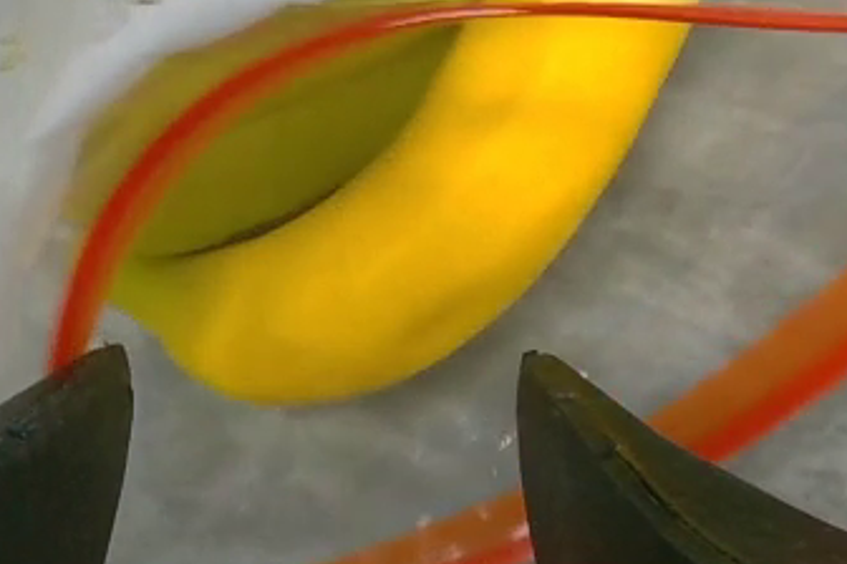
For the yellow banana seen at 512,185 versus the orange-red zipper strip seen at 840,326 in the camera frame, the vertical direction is up.
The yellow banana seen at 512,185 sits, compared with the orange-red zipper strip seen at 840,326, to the left in the photo.
